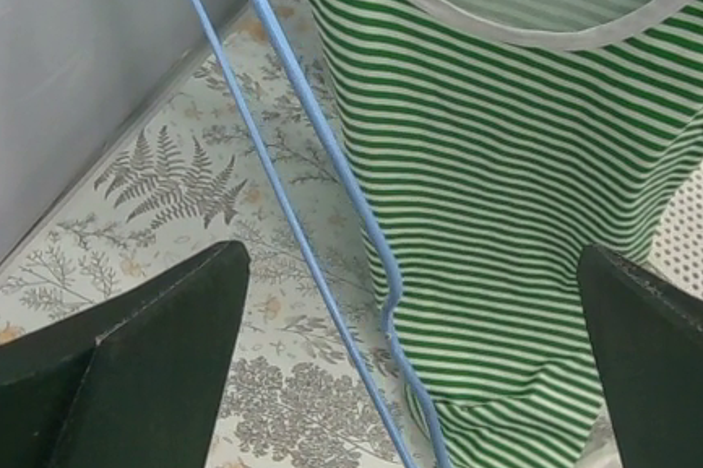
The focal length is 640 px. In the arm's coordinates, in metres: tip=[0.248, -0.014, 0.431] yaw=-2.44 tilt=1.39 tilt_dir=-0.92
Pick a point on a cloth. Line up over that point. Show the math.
Cloth: pixel (533, 83)
Spot straight below the gripper: (288, 451)
Gap right in the image ~ 0.106 m
Gap up in the image ~ 0.177 m
Image right, in the arm's axes = (cos(yaw), sin(yaw)) = (cos(-2.44), sin(-2.44)) = (-0.764, -0.645)
Image up, in the arm's axes = (-sin(yaw), cos(yaw)) = (0.645, -0.764)
Move = gap right * image right + gap up * image up = 0.106 * (-0.764, -0.645) + 0.177 * (0.645, -0.764) = (0.033, -0.204) m
New position = tip + move = (0.248, -0.014) + (0.033, -0.204) = (0.281, -0.218) m
Distance to move = sqrt(0.033**2 + (-0.204)**2) = 0.207 m
Lined up already (within 0.02 m)? 0.207 >= 0.02, so no
